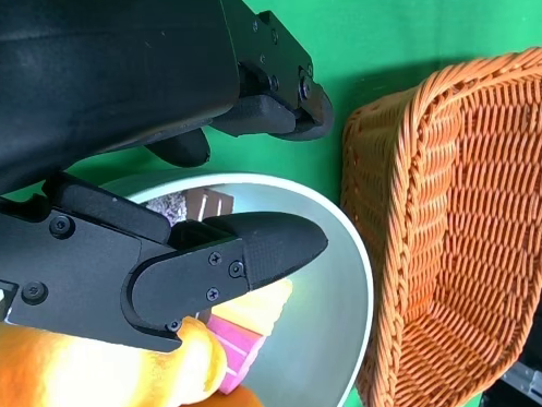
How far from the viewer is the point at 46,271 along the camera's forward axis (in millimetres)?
91

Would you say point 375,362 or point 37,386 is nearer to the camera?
point 37,386

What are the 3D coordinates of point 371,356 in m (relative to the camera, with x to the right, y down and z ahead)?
(0.068, 0.103, 0.288)

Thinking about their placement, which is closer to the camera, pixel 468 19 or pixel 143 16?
pixel 143 16

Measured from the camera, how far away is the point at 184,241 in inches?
4.57

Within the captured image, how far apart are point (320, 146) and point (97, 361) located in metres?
0.201

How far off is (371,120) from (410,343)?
229 mm

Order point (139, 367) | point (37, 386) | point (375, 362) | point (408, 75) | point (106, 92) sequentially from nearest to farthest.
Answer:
point (106, 92), point (37, 386), point (139, 367), point (375, 362), point (408, 75)

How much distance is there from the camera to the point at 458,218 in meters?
0.389

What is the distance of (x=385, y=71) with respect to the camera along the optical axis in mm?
307

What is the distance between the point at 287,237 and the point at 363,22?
209 mm

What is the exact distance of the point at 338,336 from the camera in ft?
0.849

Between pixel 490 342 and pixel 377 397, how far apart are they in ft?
0.557

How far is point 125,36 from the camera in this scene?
7.4 centimetres

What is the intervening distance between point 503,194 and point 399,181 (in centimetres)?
18.4

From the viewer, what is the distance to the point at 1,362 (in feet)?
0.452

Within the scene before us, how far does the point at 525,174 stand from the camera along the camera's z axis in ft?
1.139

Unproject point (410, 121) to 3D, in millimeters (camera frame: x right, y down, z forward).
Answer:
(69, -41, 218)

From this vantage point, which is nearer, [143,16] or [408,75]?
[143,16]

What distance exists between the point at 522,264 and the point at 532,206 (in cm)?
5.3

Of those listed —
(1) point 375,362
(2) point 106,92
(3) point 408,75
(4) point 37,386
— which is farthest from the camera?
(3) point 408,75

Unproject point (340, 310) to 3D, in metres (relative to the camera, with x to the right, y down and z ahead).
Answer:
(0.041, 0.064, 0.254)

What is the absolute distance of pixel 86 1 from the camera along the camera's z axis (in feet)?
0.226
